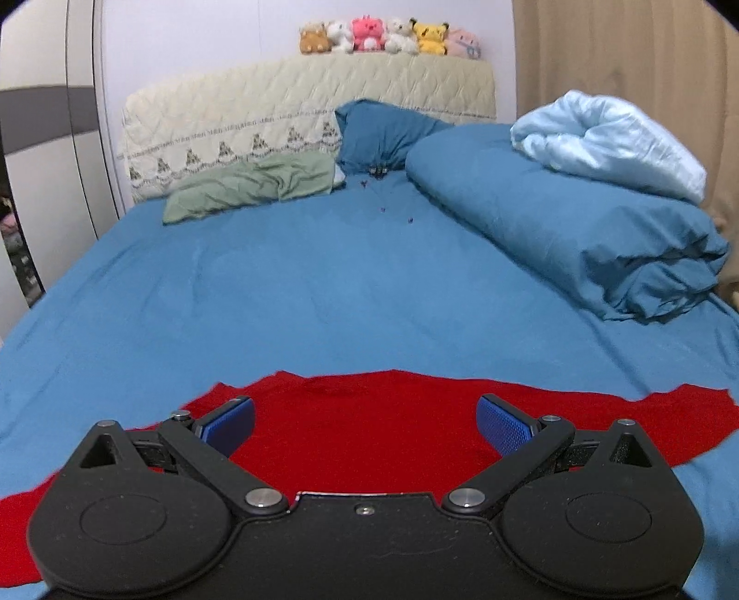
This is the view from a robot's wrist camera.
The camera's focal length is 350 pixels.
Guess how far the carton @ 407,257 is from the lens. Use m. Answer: I can't spot any carton.
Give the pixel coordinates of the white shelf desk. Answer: I can't see the white shelf desk here.
Say the depth of the green pillow. Use m. Answer: 1.051m
At which pixel can you see the quilted headboard cover, and how far away, in m? Answer: 277,106, 1.236m
